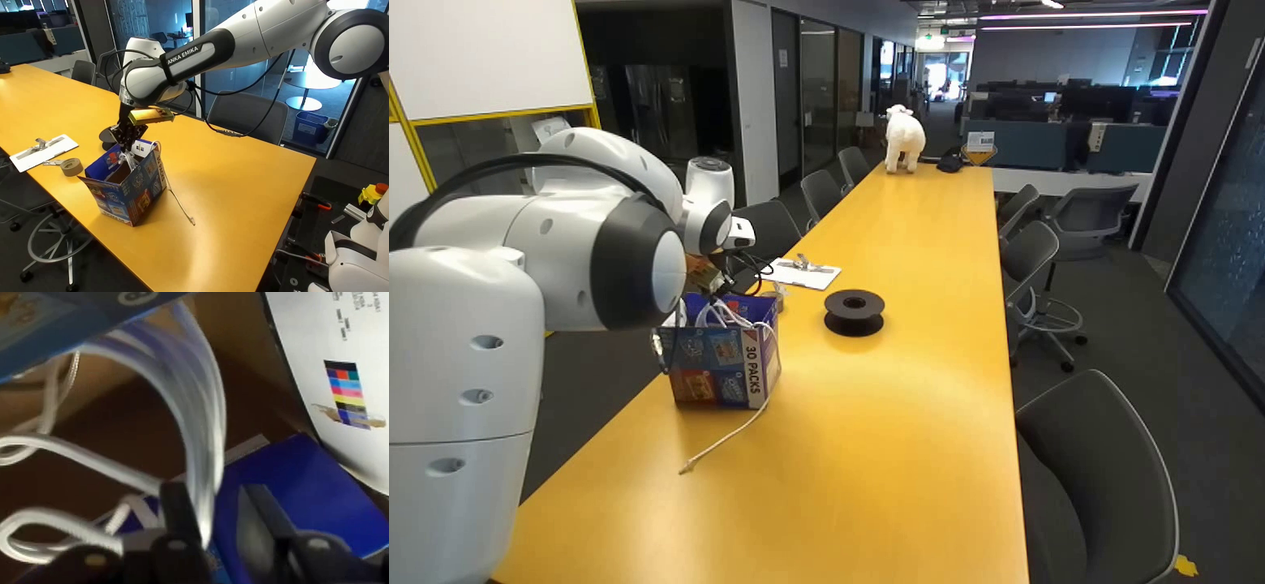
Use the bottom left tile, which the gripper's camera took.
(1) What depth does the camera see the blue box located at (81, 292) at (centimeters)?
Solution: 19.9 centimeters
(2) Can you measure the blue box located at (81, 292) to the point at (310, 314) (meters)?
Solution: 0.106 meters
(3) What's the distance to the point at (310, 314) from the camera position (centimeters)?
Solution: 25.7 centimeters
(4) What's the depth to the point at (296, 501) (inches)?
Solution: 11.6 inches
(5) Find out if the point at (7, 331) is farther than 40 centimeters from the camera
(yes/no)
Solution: no
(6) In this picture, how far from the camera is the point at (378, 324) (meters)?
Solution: 0.234 meters
